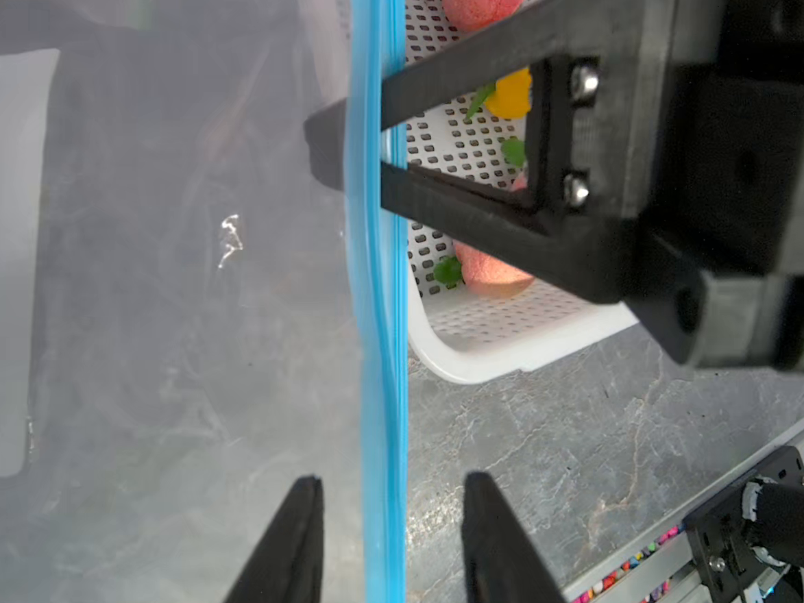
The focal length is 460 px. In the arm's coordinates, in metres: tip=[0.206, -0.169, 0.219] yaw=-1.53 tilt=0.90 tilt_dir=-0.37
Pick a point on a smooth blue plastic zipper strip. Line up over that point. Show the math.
Smooth blue plastic zipper strip: pixel (362, 151)
Going straight down, the gripper lands at: (227, 440)
Offset right in the picture ≈ -0.007 m (as if seen from straight overhead; perspective puts the point's pixel right of the landing spot)
Offset up in the picture ≈ 0.072 m
Picture right, in the arm's axes = (cos(yaw), sin(yaw)) = (cos(-1.53), sin(-1.53)) = (0.041, -0.999)
Picture up, in the arm's axes = (-sin(yaw), cos(yaw)) = (0.999, 0.041)
Move = offset right × picture right + offset up × picture up = -0.007 × (0.041, -0.999) + 0.072 × (0.999, 0.041) = (0.072, 0.010) m
Target = tip + move = (0.206, -0.169) + (0.072, 0.010) = (0.278, -0.159) m
Length of the move = √(0.072² + 0.010²) = 0.073 m
Lined up already (within 0.02 m)? 0.073 ≥ 0.02, so no
